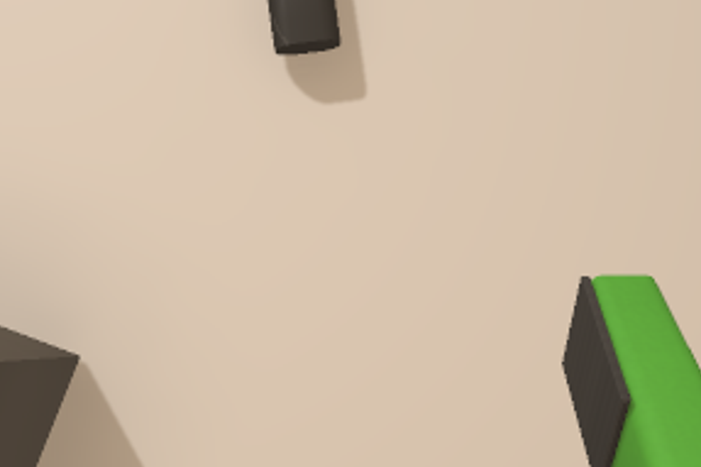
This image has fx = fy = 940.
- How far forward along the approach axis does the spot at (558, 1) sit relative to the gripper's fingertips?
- Around 4.7 inches to go.
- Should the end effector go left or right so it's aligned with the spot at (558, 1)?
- right
